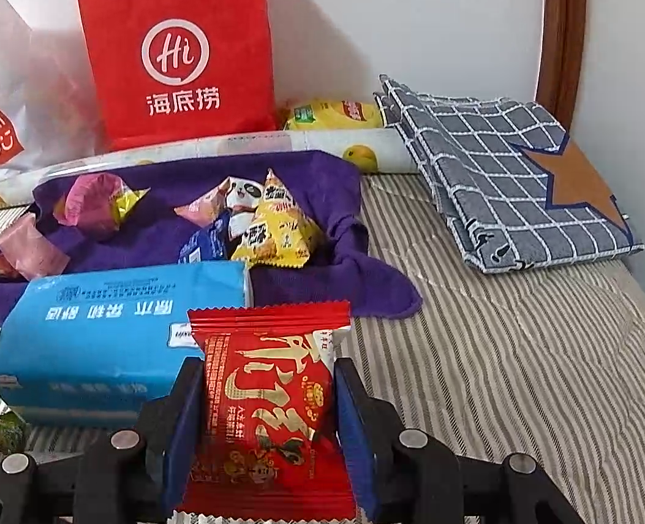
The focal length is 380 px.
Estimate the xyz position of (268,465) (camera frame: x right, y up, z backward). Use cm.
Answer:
(-1.3, -5.6, -9.3)

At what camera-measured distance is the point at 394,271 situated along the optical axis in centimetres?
26.7

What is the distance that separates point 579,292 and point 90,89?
25.91 inches

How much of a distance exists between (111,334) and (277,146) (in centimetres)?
29.8

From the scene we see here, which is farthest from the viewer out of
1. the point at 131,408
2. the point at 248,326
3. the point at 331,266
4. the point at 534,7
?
the point at 534,7

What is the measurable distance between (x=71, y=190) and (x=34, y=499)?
1.082 ft

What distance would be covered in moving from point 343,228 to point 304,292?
0.062m

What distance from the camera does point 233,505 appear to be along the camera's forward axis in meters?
0.090

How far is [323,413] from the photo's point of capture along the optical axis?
101 mm

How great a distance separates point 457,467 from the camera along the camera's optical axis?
0.069m

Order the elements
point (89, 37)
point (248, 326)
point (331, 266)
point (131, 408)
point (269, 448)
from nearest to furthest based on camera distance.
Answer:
1. point (269, 448)
2. point (248, 326)
3. point (131, 408)
4. point (331, 266)
5. point (89, 37)

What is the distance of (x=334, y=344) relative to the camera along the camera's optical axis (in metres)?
0.125

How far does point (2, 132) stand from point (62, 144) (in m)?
0.097

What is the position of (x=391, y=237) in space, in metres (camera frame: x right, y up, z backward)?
(0.064, 0.022, -0.343)

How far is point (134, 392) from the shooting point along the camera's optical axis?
6.15 inches

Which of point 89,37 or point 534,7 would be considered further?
point 534,7

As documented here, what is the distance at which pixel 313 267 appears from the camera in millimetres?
244

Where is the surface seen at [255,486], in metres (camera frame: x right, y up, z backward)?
(-0.017, -0.063, -0.092)

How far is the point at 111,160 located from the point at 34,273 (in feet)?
0.610

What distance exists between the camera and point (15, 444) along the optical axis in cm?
14.7

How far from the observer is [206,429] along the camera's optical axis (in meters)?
0.095

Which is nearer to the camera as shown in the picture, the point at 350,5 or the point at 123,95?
the point at 123,95
